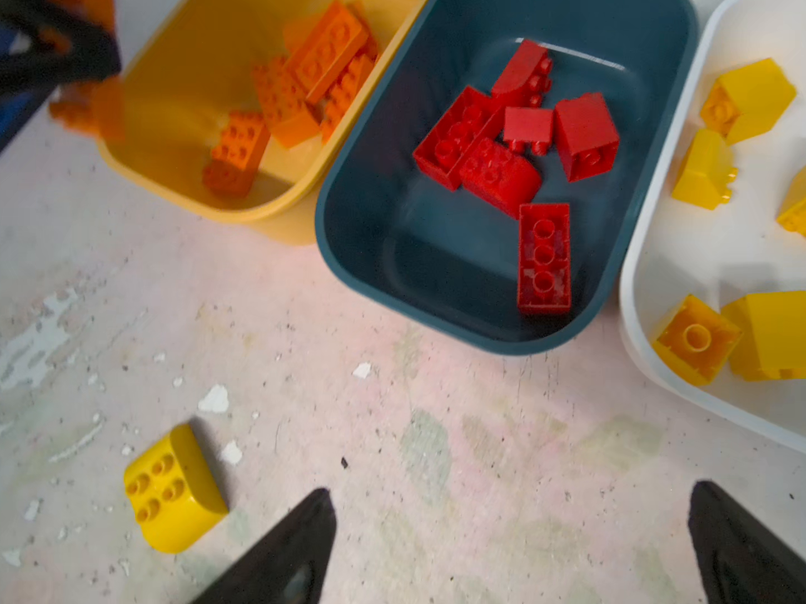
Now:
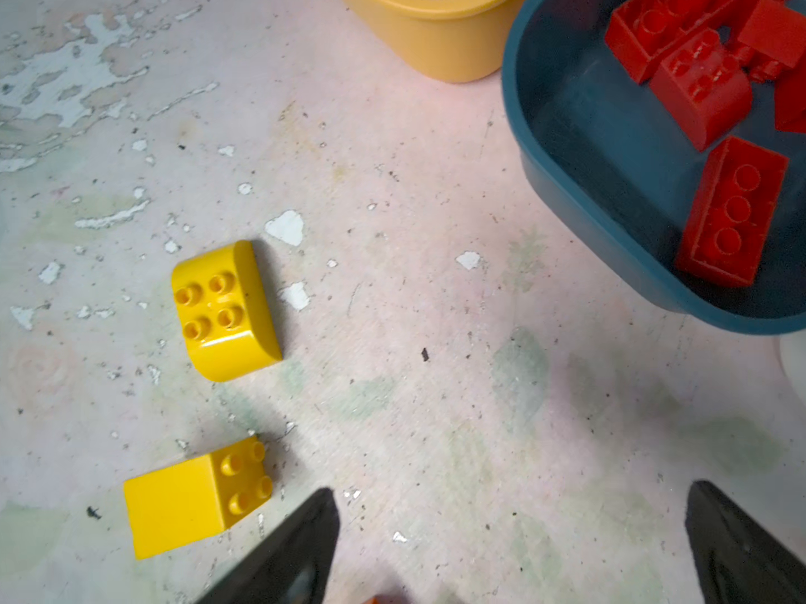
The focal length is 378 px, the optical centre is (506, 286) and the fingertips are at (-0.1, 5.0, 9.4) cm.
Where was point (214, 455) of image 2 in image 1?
out of view
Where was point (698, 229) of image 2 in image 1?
[519, 281]
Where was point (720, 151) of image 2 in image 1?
[520, 218]
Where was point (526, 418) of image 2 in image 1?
[440, 486]
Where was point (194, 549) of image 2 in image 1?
out of view
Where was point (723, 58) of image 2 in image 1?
[500, 154]
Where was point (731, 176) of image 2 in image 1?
[531, 233]
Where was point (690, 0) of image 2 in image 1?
[465, 125]
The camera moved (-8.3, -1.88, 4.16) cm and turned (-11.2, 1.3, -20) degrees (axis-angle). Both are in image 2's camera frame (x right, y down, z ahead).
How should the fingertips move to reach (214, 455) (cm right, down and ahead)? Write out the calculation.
Same point in image 1: out of view, so can't triangulate
Depth ≈ 16.5 cm
Right of the camera ≈ -12.9 cm
Down from the camera ≈ 6.9 cm
From the fingertips = (right, down, depth) − fingertips = (-12.9, 6.9, 16.5) − (-0.1, 5.0, 9.4) = (-12.8, 1.9, 7.1) cm
Would the fingertips close on that exact spot? no
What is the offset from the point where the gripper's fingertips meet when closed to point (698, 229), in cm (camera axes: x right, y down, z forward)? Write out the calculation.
Same point in image 1: (519, 281)
Lens distortion: small
Without the rotation = (519, 281) rotated by (11.2, -1.3, 20) degrees = (525, 211)
Disparity in x = 525 − 698 = -173 px
Pixels from centre = 525 − 506 = 19 px
Depth = (focal length × move right − pixels from centre × move ahead) / disparity = (378 × (-8.3) − 19 × 4.16) / (-173) = (-3137.4 − 79.04) / (-173) = -3216.44 / (-173) = 18.6 cm
Right of the camera = (x − centre x) × depth / focal length = (698 − 506) × 18.6 / 378 = 9.4 cm
Down from the camera = (y − centre y) × depth / focal length = (229 − 286) × 18.6 / 378 = -2.8 cm
From the fingertips = (right, down, depth) − fingertips = (9.4, -2.8, 18.6) − (-0.1, 5.0, 9.4) = (9.5, -7.8, 9.2) cm
Would the fingertips close on that exact spot? no
